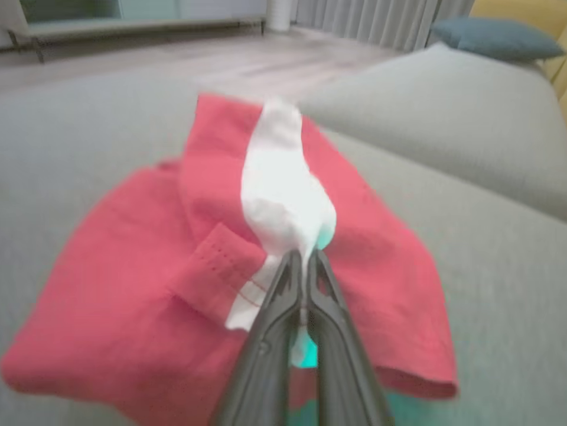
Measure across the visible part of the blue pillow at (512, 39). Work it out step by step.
Physical span ≈ 49.3 cm
Edge pixels: (438, 36), (556, 42)
Span in pixels = √((556 - 438)² + (42 - 36)²) = 118 px
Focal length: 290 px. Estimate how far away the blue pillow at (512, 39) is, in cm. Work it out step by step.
Depth = focal length · physical span / span in pixels = 290 · 49.3 / 118 = 121.2 cm
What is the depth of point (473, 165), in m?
0.46
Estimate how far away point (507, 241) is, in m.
0.24
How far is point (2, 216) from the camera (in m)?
0.20
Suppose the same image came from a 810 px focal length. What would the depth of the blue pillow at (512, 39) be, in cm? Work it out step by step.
Depth = focal length · physical span / span in pixels = 810 · 49.3 / 118 = 338.4 cm
